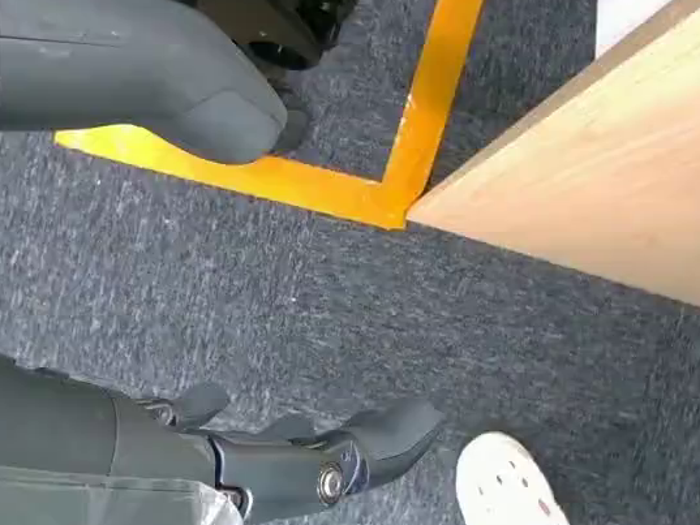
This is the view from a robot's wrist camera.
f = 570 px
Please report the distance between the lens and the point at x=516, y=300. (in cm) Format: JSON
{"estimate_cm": 82}
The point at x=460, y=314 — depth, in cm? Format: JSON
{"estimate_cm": 82}
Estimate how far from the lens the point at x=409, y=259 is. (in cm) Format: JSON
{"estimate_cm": 81}
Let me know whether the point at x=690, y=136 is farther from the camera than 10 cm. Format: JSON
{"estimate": true}
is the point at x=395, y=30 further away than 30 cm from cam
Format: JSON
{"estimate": true}
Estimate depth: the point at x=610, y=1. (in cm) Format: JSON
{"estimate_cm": 81}
